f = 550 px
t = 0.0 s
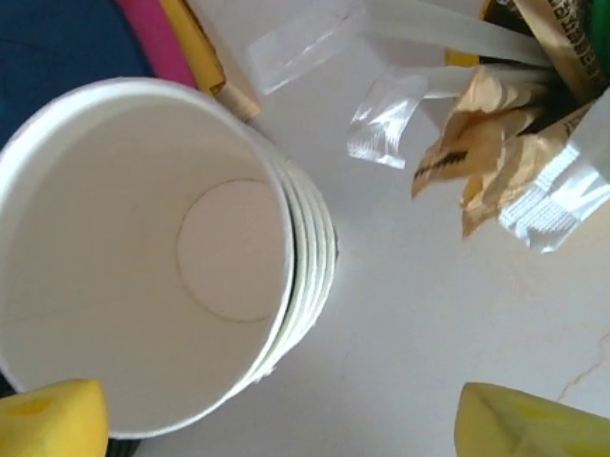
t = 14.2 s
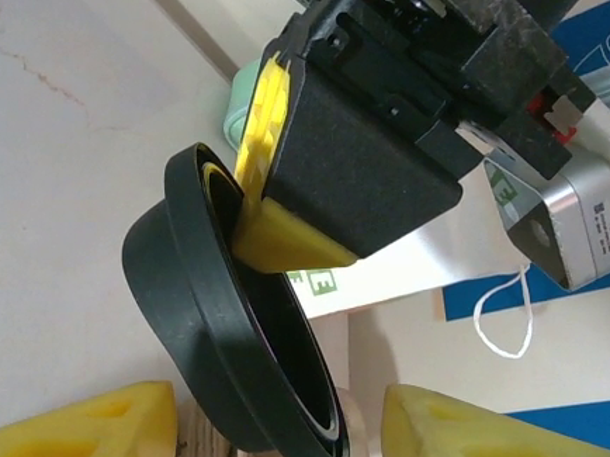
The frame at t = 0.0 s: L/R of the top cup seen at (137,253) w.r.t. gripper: left
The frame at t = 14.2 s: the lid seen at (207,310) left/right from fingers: left 15 millimeters
